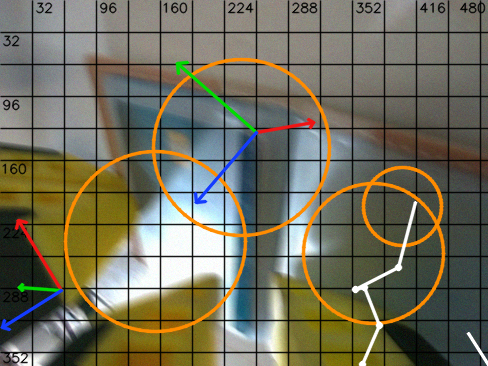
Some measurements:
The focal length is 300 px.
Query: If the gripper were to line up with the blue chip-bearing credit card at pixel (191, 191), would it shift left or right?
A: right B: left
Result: B
